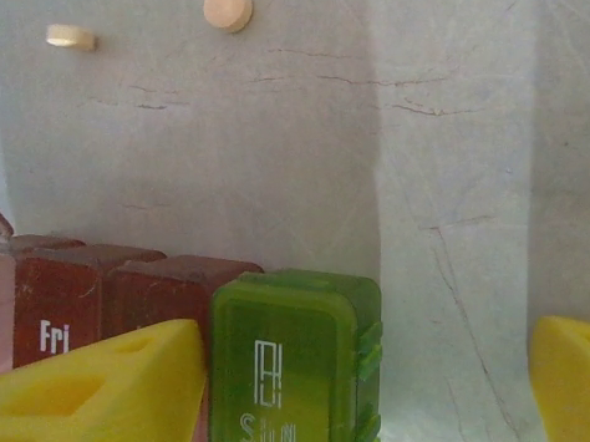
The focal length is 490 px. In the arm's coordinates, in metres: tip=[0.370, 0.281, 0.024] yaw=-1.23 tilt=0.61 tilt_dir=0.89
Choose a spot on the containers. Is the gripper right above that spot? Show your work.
Containers: pixel (140, 295)
Spot straight below the gripper: (365, 344)
Offset right in the image: about -0.044 m
Offset up in the image: about 0.008 m
Image right, in the arm's axes = (cos(yaw), sin(yaw)) = (cos(-1.23), sin(-1.23)) = (0.334, -0.942)
Image up, in the arm's axes = (-sin(yaw), cos(yaw)) = (0.942, 0.334)
Move = offset right * image right + offset up * image up = -0.044 * (0.334, -0.942) + 0.008 * (0.942, 0.334) = (-0.007, 0.044) m
Goal = tip + move = (0.370, 0.281) + (-0.007, 0.044) = (0.363, 0.325) m
Distance to move = sqrt((-0.007)^2 + 0.044^2) = 0.045 m
Lined up (within 0.02 m)? 0.045 >= 0.02, so no
